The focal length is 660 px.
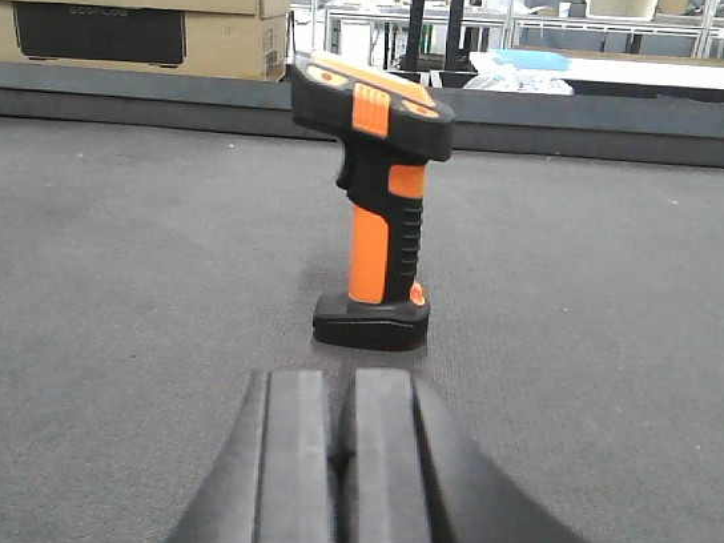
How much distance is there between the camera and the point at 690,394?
42.2cm

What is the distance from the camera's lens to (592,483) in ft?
1.136

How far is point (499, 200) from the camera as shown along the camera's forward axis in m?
0.736

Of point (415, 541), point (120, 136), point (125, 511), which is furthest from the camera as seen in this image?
point (120, 136)

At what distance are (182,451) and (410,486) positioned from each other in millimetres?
284

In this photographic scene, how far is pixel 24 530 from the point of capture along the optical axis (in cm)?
29.3

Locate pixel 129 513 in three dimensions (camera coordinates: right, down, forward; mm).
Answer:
(-106, 111, 306)

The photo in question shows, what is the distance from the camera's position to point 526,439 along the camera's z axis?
37.3cm

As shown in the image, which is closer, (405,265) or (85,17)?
(405,265)

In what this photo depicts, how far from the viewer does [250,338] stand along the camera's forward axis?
0.445 metres

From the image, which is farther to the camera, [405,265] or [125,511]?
[405,265]

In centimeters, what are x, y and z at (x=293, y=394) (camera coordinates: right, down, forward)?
(-1.0, 1.9, 10.2)

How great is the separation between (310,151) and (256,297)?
418mm

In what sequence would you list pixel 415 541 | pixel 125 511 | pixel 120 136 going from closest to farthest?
pixel 415 541
pixel 125 511
pixel 120 136

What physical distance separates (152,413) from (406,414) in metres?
0.303

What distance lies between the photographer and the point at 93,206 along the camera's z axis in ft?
2.135

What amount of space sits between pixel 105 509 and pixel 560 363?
0.288 meters

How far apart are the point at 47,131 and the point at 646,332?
0.798 meters

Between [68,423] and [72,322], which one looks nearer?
[68,423]

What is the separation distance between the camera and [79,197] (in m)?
0.672

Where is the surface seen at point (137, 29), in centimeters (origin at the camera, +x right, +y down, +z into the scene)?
(-32.2, -34.7, 92.6)

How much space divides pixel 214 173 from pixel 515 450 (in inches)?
20.53

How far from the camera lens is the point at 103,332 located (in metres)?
0.443
